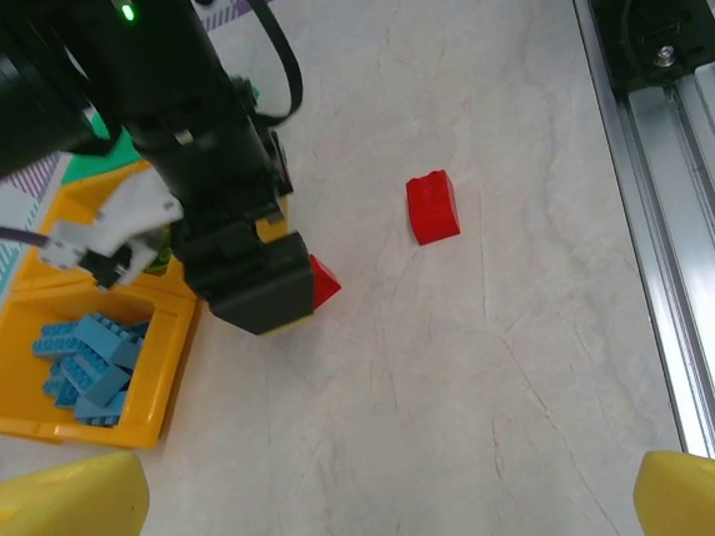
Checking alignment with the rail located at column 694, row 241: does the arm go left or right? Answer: right
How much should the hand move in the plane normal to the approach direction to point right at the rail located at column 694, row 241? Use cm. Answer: 18.0 to the right and 2.5 down
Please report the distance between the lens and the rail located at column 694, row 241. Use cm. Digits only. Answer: 28.5
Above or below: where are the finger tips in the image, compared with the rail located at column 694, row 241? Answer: below
